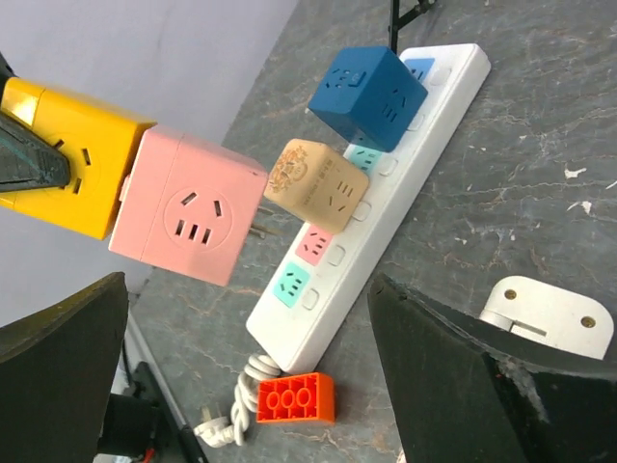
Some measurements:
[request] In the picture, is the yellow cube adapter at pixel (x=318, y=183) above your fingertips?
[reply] yes
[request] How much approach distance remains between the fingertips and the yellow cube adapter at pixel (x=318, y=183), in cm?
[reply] 14.9 cm
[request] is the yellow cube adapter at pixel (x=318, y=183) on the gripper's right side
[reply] yes
